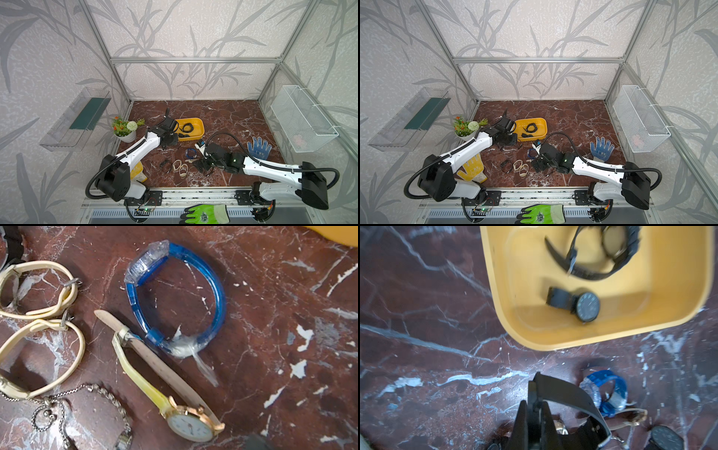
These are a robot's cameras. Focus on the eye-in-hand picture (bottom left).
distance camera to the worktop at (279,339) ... 22.3cm.
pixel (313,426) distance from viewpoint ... 21.6cm.
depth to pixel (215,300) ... 21.0cm.
